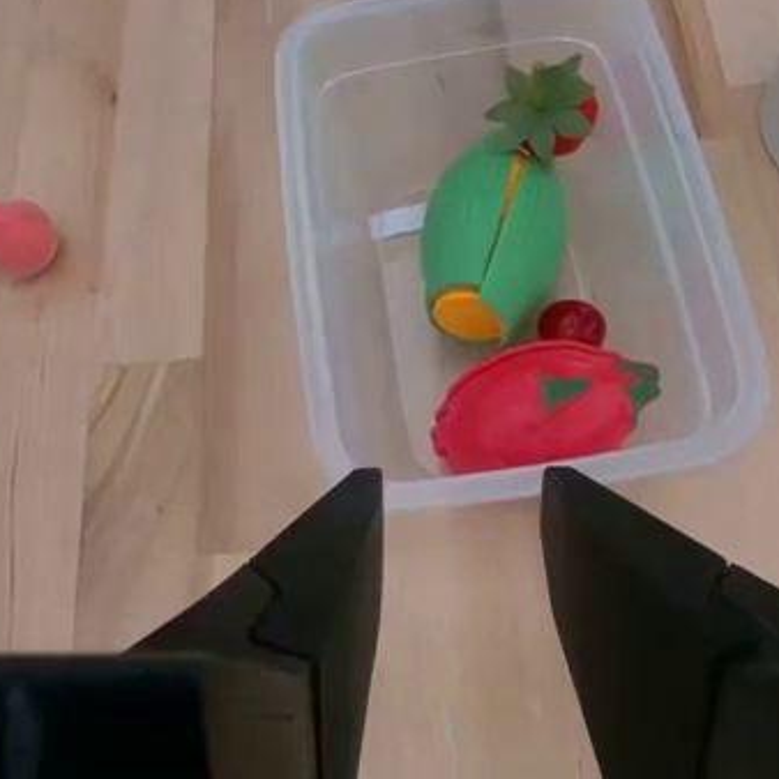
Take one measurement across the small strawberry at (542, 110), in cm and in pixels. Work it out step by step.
Physical size ≈ 3.7 cm
Opposite edges: (494, 120), (596, 100)
Apparent size = √((596 − 494)² + (120 − 100)²) = 104 px
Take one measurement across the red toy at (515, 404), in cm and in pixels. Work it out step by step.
Physical size ≈ 7.3 cm
Opposite edges: (436, 415), (657, 387)
Apparent size = √((657 − 436)² + (415 − 387)²) = 223 px
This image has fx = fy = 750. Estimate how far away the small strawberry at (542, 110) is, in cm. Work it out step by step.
Depth = focal length × physical size ÷ apparent size = 750 × 3.7 ÷ 104 = 26.7 cm
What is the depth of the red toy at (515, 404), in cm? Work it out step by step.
Depth = focal length × physical size ÷ apparent size = 750 × 7.3 ÷ 223 = 24.6 cm
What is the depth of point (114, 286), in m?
0.315
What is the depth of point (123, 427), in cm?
29.4
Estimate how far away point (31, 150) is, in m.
0.343
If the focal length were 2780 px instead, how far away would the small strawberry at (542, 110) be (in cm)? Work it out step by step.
Depth = focal length × physical size ÷ apparent size = 2780 × 3.7 ÷ 104 = 98.9 cm
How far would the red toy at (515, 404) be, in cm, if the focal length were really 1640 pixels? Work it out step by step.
Depth = focal length × physical size ÷ apparent size = 1640 × 7.3 ÷ 223 = 53.7 cm
